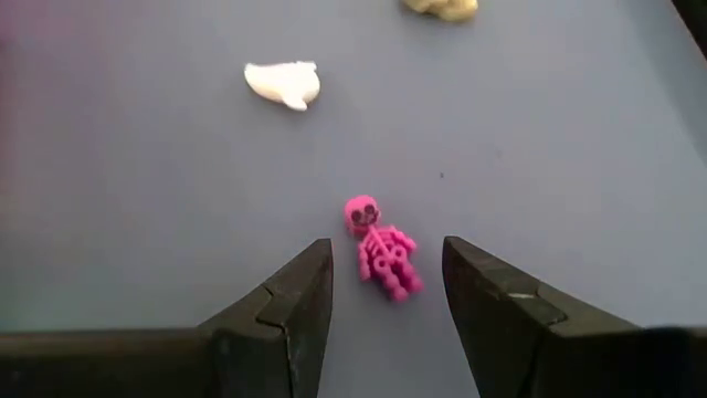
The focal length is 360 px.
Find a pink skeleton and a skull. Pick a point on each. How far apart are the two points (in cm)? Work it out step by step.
Pink skeleton: at (387, 248), depth: about 11.6 cm
Skull: at (361, 213), depth: about 11.8 cm
Difference across the image: about 1.4 cm
Depth difference = 11.8 - 11.6 = 0.2 cm
Straight-line distance = sqrt(difference across the image^2 + depth difference^2) = sqrt(1.4^2 + 0.2^2) = 1.4 cm
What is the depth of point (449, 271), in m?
0.098
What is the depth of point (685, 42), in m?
0.160
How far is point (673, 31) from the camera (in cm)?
16.2
